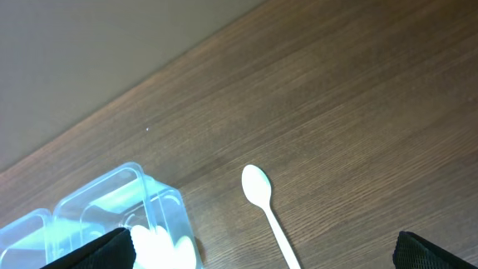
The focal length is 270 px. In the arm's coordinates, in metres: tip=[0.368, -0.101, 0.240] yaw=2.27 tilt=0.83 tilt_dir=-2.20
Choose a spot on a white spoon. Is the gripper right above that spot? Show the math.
White spoon: pixel (255, 182)
Where the gripper would land: (318, 247)
Error right in the image ≈ -0.080 m
Error up in the image ≈ 0.083 m
Image right, in the arm's axes = (cos(yaw), sin(yaw)) = (cos(2.27), sin(2.27)) = (-0.644, 0.765)
Image up, in the arm's axes = (-sin(yaw), cos(yaw)) = (-0.765, -0.644)
Move = error right × image right + error up × image up = -0.080 × (-0.644, 0.765) + 0.083 × (-0.765, -0.644) = (-0.012, -0.115) m
Target = tip + move = (0.368, -0.101) + (-0.012, -0.115) = (0.356, -0.216) m
Length of the move = √((-0.012)² + (-0.115)²) = 0.116 m
Lined up (within 0.02 m)? 0.116 ≥ 0.02, so no
